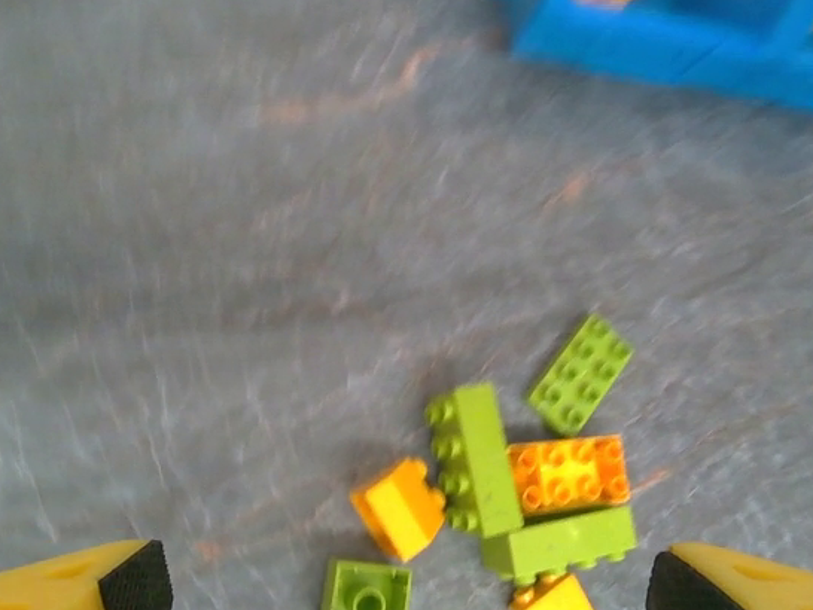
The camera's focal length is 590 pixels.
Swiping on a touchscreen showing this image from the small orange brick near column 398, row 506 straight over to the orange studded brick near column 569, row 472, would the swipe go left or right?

right

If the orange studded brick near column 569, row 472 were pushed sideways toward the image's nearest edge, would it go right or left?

right

